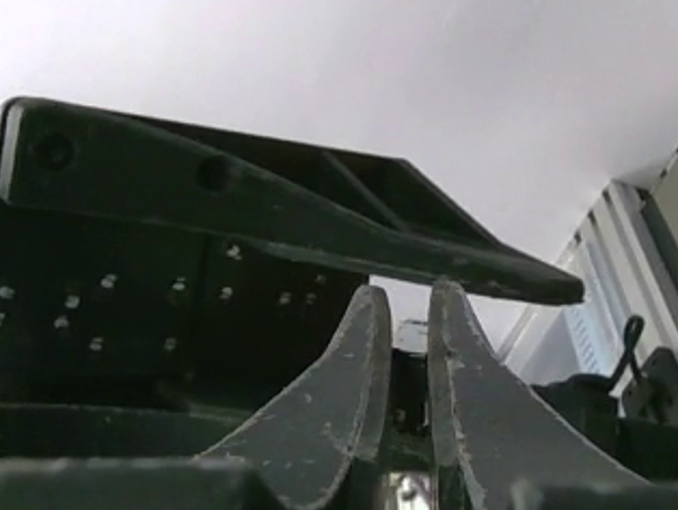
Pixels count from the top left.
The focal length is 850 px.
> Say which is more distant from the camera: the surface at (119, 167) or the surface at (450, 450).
surface at (119, 167)
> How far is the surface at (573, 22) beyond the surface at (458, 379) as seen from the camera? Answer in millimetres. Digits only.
618
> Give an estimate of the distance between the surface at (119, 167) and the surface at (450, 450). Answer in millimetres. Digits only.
123
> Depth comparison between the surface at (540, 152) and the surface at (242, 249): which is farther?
surface at (540, 152)
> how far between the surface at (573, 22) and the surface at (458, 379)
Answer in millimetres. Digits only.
683
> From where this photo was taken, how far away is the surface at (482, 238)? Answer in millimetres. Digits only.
205
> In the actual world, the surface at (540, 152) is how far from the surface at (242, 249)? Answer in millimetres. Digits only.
642
